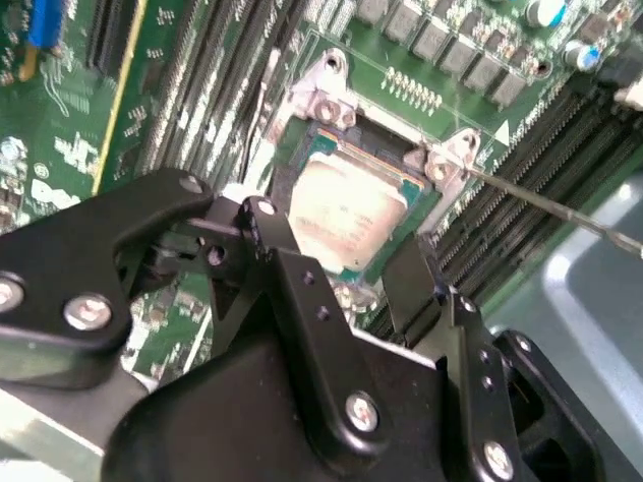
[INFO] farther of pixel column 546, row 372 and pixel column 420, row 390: Pixel column 546, row 372.
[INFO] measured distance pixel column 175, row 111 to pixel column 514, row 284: 0.157 m.
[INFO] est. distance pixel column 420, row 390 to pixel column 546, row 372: 0.044 m.
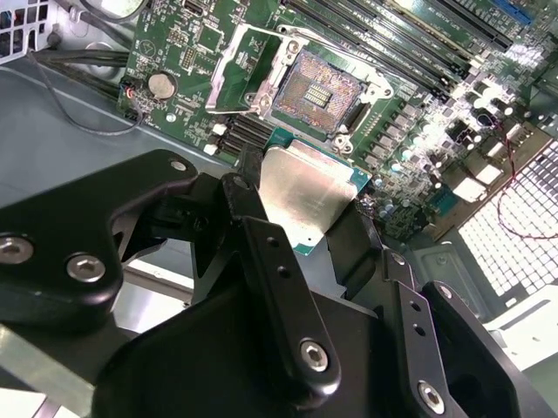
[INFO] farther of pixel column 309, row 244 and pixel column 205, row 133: Pixel column 205, row 133.
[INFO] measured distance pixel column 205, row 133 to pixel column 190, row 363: 0.259 m.
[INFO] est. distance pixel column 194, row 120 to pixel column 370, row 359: 0.255 m.
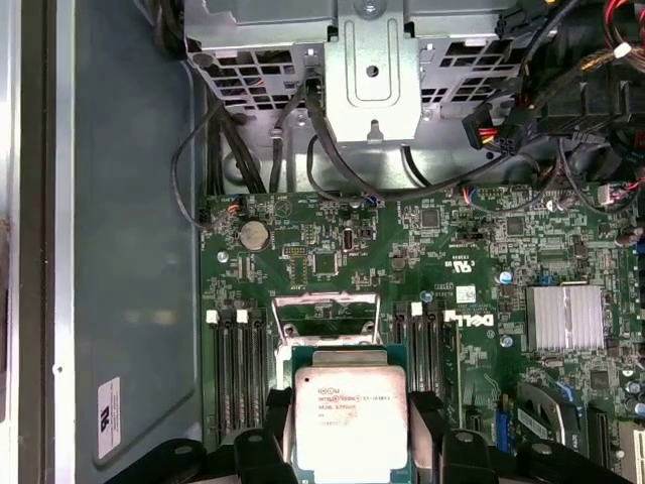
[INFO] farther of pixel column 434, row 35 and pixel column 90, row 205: Pixel column 434, row 35.
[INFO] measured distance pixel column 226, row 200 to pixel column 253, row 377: 0.127 m.
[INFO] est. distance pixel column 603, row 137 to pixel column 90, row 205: 0.269 m.
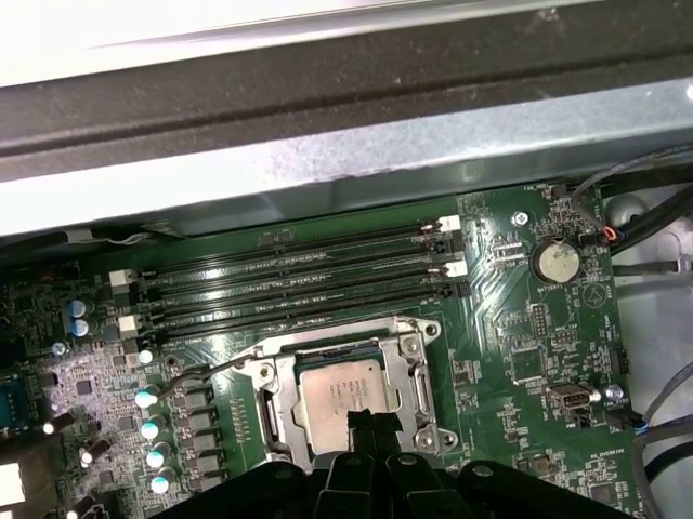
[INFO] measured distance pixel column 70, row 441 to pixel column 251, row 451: 0.087 m.
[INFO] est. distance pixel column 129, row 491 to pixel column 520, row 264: 0.221 m.
